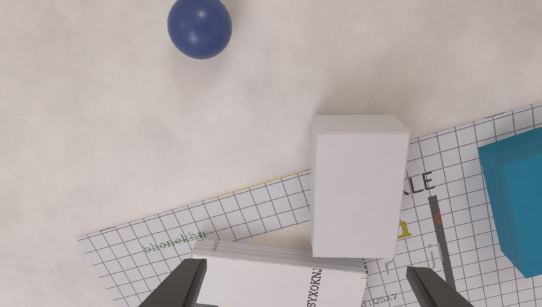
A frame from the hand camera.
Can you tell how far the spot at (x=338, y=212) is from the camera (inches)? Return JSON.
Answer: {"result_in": 9.7}
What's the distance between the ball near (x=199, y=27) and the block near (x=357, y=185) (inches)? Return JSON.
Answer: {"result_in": 5.4}
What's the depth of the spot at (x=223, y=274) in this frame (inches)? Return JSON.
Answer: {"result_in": 11.5}
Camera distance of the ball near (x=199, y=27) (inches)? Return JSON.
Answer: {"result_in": 8.4}
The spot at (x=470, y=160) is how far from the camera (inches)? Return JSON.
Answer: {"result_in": 10.8}
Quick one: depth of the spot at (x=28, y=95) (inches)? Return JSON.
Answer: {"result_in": 10.7}
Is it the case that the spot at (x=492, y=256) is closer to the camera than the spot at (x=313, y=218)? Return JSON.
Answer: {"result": false}
